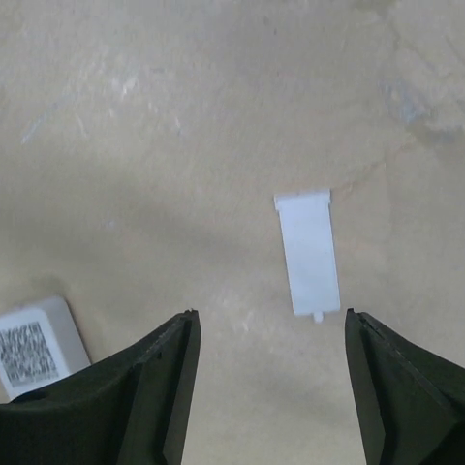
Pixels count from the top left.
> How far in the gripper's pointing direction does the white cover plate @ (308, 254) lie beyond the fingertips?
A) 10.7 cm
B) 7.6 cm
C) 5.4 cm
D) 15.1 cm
C)
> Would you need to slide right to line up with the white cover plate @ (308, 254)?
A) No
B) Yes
B)
